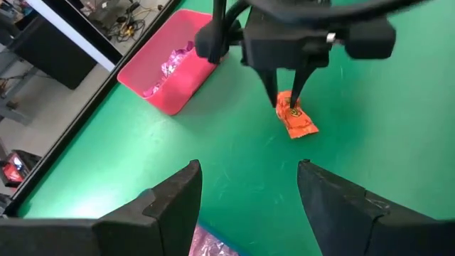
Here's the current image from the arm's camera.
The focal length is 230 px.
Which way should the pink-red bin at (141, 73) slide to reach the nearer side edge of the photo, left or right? Left.
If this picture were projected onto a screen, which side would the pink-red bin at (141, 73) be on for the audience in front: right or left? Left.
